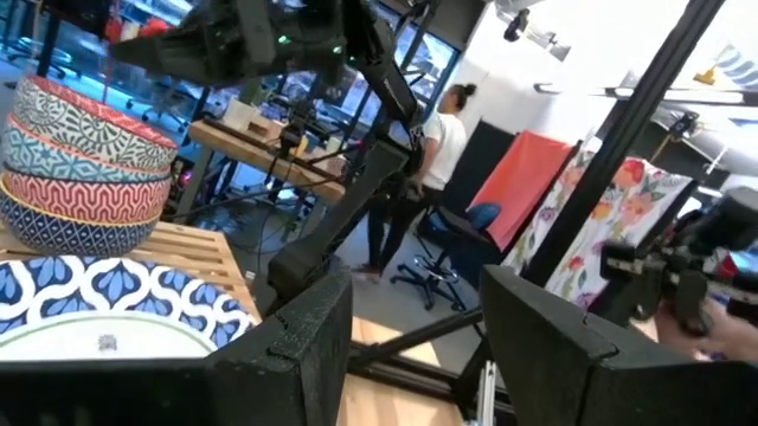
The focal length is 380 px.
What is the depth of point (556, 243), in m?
0.652
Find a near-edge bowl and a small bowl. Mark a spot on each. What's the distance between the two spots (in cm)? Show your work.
Near-edge bowl: pixel (92, 201), depth ≈ 31.8 cm
Small bowl: pixel (66, 117), depth ≈ 29.9 cm
Offset across the image ≈ 6.6 cm
Depth offset = 31.8 - 29.9 = 1.9 cm
Straight-line distance = √(offset across the image² + depth offset²) = √(6.6² + 1.9²) = 6.9 cm
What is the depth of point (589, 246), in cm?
290.6
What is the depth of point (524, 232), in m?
3.624
